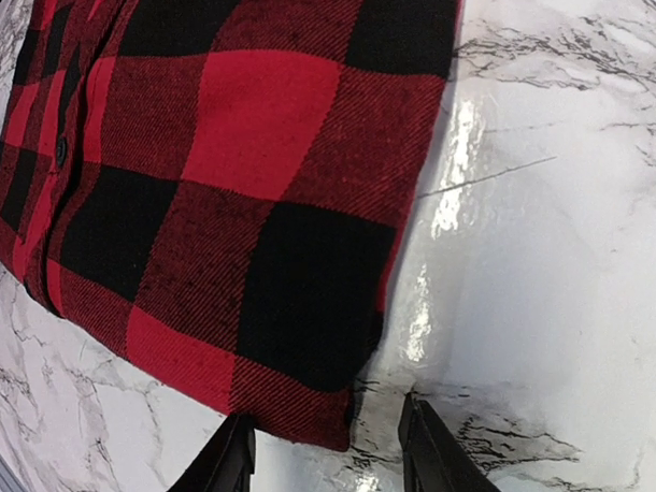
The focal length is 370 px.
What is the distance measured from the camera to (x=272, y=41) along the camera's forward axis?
87mm

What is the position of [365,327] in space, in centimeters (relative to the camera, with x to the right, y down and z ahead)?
(0.9, 1.9, 8.4)

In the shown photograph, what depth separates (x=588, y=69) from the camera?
8.4 centimetres

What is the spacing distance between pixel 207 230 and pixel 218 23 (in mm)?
61

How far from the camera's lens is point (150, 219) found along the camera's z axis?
10.1cm

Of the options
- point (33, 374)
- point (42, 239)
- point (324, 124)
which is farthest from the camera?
point (33, 374)

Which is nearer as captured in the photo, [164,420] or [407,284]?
[407,284]

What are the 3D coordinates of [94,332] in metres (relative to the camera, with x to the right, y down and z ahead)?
(-0.080, 0.030, 0.107)

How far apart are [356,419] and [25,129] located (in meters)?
0.213

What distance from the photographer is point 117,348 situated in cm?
10.4

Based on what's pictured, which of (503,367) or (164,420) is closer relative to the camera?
(503,367)

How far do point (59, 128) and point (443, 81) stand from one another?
144 millimetres

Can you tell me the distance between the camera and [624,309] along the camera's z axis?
0.258 ft

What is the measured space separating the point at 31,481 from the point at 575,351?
35.0cm

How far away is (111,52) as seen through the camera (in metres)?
0.102

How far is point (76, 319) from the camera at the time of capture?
0.110m

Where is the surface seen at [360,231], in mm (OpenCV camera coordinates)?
(7, -3, 82)

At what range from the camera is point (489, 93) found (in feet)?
0.311

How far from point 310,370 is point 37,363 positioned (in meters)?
0.197

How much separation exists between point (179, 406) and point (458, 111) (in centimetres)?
14.2

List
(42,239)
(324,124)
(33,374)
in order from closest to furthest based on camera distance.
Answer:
1. (324,124)
2. (42,239)
3. (33,374)

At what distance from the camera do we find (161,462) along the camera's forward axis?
0.130m
